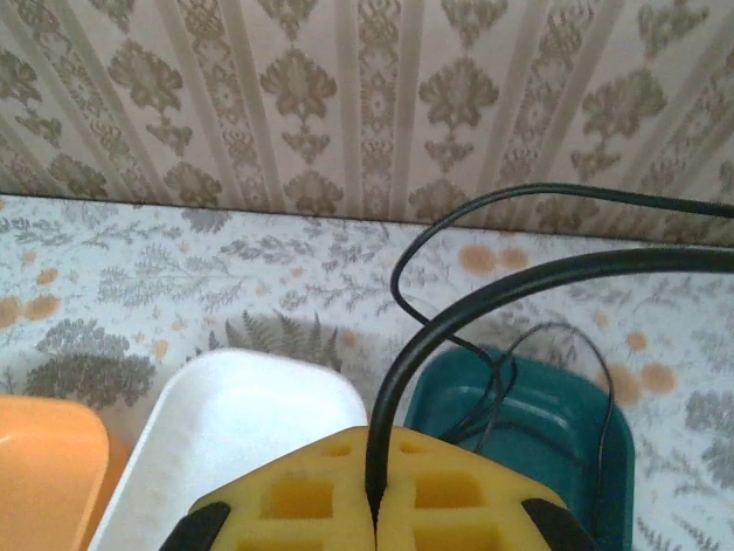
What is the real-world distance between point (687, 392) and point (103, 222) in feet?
2.085

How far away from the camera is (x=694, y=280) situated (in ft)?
1.570

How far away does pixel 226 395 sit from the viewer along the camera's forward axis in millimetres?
405

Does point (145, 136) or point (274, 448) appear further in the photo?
point (145, 136)

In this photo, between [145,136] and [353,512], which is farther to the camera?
[145,136]

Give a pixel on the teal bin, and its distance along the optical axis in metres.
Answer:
[617,457], 0.332 metres

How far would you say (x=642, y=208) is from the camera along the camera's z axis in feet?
1.603

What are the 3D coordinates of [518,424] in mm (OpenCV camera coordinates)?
(132, 130, 396)

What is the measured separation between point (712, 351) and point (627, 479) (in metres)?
0.207

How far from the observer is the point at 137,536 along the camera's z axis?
1.109 ft

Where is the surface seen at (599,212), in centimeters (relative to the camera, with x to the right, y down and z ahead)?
(25.6, -7.0, 50.0)

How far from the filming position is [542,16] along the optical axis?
0.334 meters

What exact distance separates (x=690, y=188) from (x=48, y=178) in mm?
716

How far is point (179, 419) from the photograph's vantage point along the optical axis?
0.370 m

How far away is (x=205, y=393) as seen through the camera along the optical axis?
1.283 ft

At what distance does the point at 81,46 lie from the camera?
0.392 meters

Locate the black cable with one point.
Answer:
[469, 308]

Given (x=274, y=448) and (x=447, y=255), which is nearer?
(x=274, y=448)

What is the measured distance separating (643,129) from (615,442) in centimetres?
27.2
